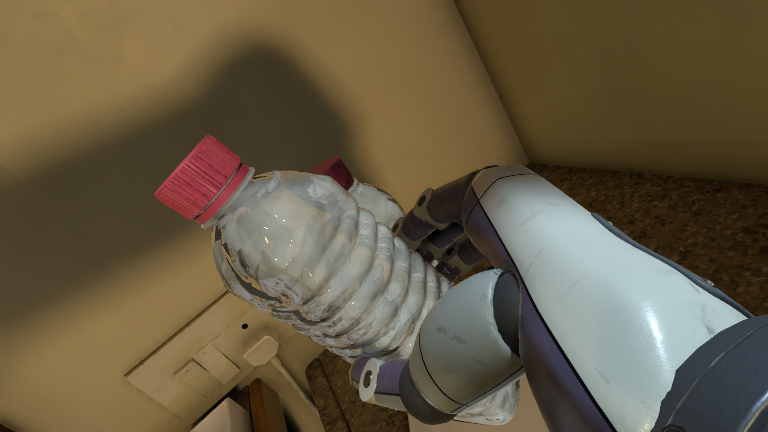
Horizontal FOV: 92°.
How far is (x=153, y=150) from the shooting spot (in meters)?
0.34

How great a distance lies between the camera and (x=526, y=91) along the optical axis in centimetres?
43.7

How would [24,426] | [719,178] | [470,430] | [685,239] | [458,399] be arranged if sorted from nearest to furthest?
[458,399]
[470,430]
[685,239]
[719,178]
[24,426]

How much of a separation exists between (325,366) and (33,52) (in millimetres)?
395

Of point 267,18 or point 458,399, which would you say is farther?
point 267,18

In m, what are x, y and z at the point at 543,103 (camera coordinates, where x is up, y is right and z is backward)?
(0.131, 0.185, -0.429)

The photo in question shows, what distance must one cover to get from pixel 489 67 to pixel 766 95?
10.34 inches

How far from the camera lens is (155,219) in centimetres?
35.5

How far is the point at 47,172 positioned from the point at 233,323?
214mm

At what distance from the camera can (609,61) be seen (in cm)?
33.2

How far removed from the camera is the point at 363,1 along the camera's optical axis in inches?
15.41

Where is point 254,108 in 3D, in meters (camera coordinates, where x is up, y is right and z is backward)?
(0.108, -0.130, -0.370)

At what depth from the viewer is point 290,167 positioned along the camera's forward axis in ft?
1.30

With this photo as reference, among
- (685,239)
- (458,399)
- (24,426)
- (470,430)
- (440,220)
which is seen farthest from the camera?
(24,426)

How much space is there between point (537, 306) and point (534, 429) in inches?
8.58

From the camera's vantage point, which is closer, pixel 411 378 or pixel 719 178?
pixel 411 378

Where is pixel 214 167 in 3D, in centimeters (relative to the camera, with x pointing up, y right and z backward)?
(1.8, -6.1, -13.3)

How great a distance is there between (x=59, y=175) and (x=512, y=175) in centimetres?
37.9

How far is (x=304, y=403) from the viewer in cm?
46.0

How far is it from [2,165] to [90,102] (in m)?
0.08

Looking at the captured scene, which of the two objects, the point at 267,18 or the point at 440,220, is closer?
the point at 440,220

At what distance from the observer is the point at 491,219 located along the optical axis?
11.4 cm

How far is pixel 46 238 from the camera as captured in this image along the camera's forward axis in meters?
0.33
